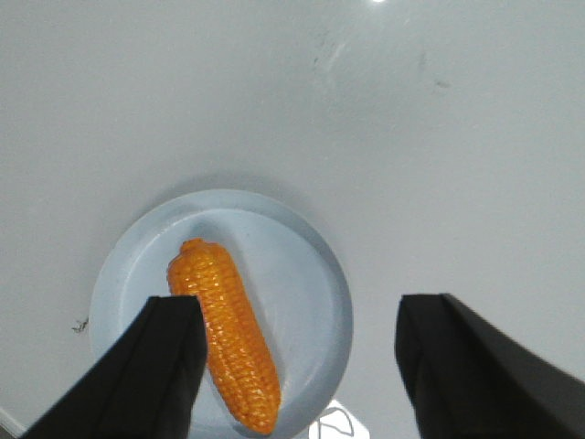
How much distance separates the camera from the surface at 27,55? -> 33.8 cm.
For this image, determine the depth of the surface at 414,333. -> 9.6 cm.
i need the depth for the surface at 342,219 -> 32.7 cm.
